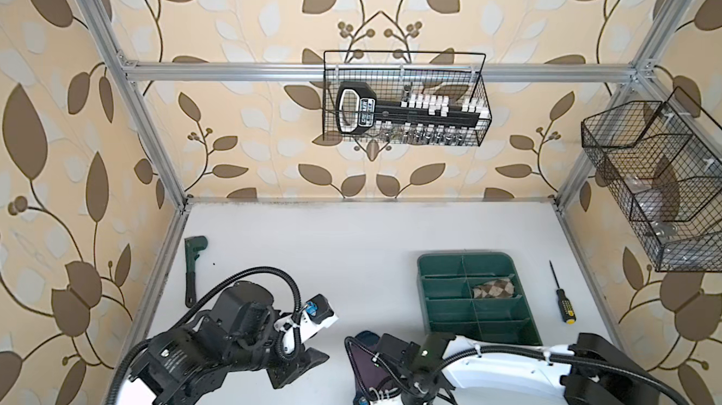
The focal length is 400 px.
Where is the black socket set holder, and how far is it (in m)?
(415, 119), 0.846 m
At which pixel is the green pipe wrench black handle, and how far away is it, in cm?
(193, 244), 110.1 cm
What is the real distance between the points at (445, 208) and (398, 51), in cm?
48.6
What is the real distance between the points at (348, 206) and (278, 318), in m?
0.662
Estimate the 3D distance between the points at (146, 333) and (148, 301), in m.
0.120
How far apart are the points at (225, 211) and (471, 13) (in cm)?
83.6
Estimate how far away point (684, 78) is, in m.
0.824
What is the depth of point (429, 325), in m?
0.870
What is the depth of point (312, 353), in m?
0.591
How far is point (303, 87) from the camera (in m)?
0.975
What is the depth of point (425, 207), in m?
1.211
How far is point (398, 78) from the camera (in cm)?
92.3
